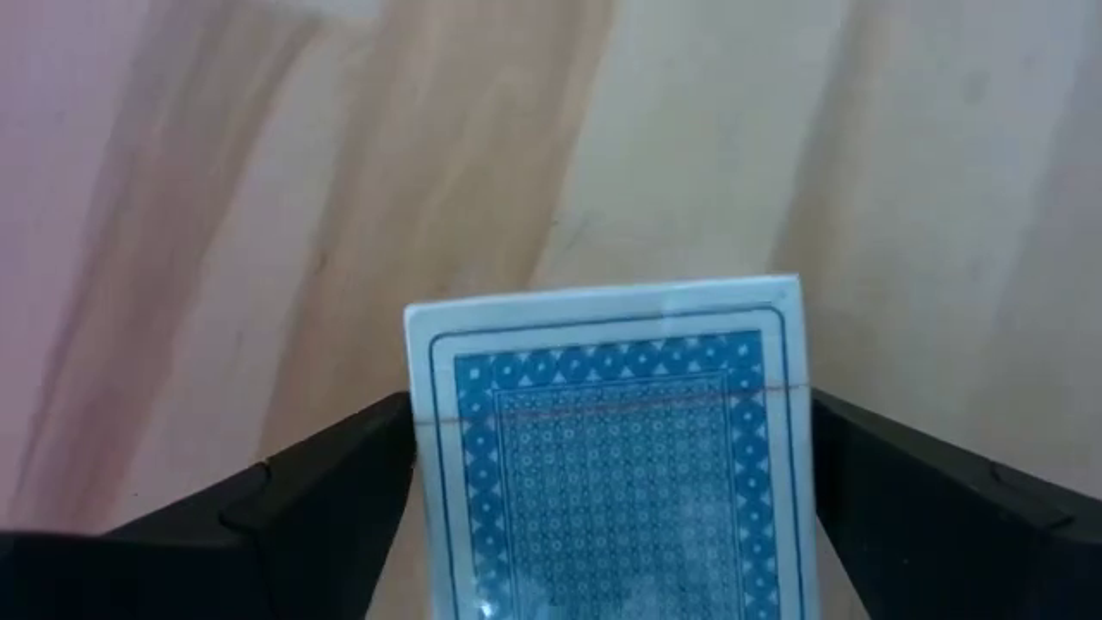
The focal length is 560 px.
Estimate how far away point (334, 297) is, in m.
0.109
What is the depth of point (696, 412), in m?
0.092
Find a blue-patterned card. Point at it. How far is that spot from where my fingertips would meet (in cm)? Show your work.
Where the fingertips would meet: pixel (607, 412), depth ≈ 11.0 cm
Blue-patterned card: pixel (610, 398), depth ≈ 9.2 cm
Forward = object depth - fingertip depth = 9.2 - 11.0 = -1.8 cm
Right of the fingertips ≈ -0.1 cm
Down from the fingertips ≈ -0.5 cm
Total distance = √(forward² + right² + down²) = √((-1.8)² + (-0.1)² + (-0.5)²) = 1.9 cm
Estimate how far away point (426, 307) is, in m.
0.091
